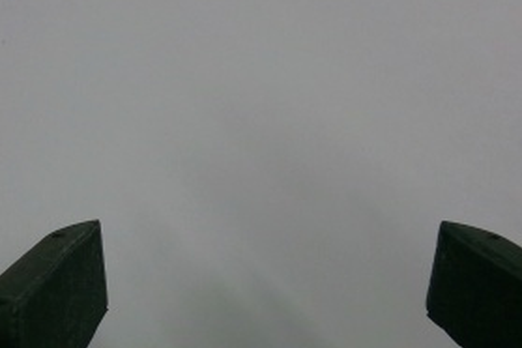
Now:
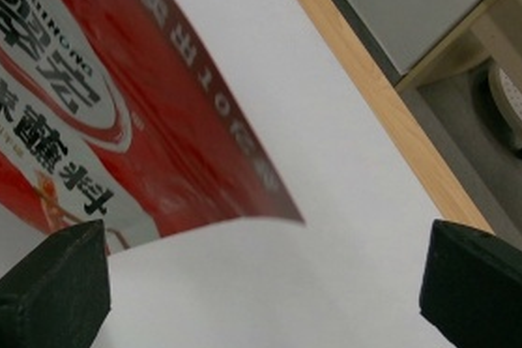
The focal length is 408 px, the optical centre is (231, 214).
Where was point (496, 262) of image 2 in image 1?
on the gripper
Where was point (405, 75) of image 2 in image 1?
out of view
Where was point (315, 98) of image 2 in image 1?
out of view
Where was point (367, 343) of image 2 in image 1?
out of view
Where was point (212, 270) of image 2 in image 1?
[287, 106]
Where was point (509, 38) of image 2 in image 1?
out of view
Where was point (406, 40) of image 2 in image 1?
out of view
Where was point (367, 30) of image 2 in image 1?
out of view
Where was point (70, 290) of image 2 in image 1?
on the gripper
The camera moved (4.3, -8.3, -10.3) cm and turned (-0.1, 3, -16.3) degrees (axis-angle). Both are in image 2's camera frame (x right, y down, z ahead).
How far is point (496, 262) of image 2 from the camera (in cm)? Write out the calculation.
In image 1: it moves with the camera, so can't triangulate
Depth by eye ≈ 7.7 cm
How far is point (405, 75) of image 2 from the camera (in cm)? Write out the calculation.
In image 1: out of view, so can't triangulate
Depth by eye ≈ 147.0 cm
